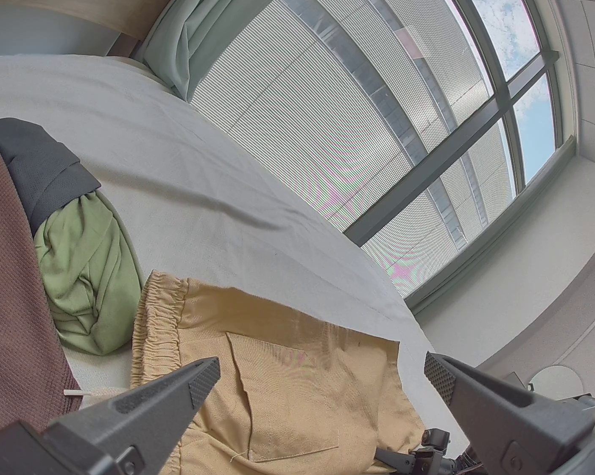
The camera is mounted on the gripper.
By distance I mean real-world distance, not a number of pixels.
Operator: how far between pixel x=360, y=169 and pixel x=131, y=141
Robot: 119 cm.
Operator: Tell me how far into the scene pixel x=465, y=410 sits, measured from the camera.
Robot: 5 cm.
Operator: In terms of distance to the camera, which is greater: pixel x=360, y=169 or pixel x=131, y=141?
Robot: Pixel x=360, y=169.
